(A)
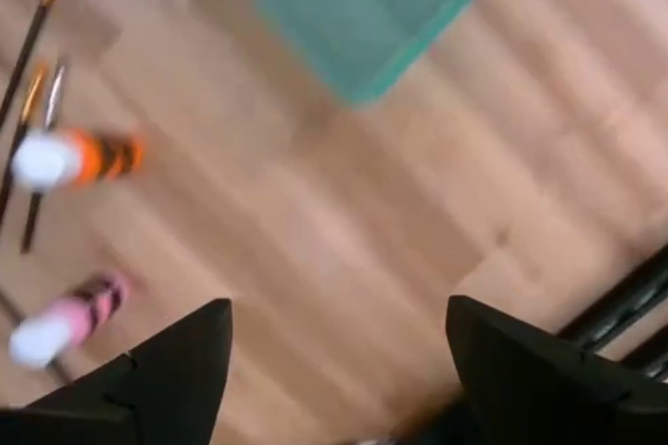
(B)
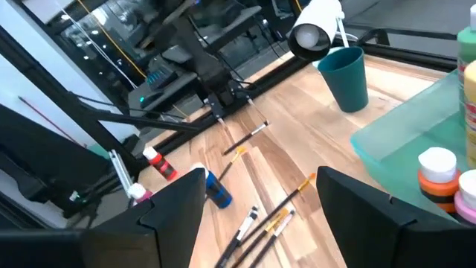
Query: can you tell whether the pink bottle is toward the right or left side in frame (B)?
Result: Left.
